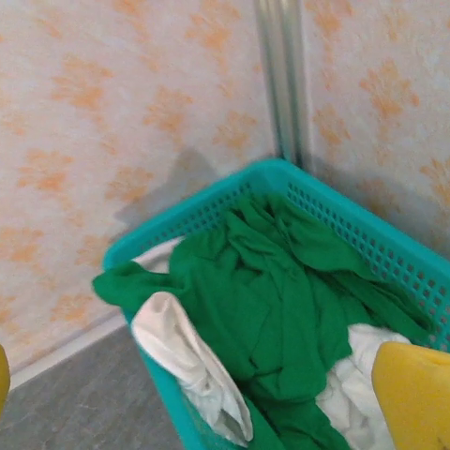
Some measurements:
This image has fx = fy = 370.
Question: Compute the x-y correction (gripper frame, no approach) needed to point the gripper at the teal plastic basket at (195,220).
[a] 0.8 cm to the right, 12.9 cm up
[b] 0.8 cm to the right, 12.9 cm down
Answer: [b]

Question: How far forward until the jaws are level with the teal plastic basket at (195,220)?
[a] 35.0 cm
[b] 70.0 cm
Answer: [a]

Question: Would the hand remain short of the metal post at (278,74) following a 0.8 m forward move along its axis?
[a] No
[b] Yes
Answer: [a]

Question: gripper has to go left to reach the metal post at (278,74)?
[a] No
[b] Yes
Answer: [a]

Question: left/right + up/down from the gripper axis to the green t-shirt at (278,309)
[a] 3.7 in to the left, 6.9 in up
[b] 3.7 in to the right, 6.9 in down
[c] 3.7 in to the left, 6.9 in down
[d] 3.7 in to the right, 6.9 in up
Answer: [b]

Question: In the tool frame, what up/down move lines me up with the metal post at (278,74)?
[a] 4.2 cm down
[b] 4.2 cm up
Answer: [b]

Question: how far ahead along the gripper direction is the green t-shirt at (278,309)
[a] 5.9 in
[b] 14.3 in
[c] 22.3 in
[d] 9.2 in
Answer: [d]

